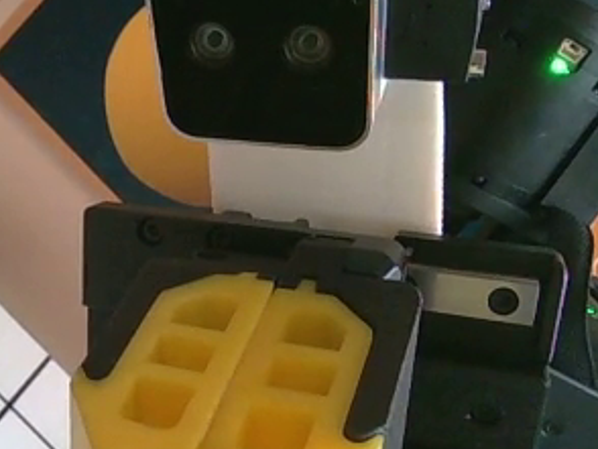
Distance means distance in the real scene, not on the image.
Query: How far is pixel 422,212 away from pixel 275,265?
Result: 3.4 centimetres
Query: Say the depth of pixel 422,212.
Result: 17.6 centimetres
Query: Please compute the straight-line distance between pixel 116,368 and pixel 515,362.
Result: 8.8 centimetres
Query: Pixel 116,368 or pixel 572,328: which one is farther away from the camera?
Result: Pixel 572,328
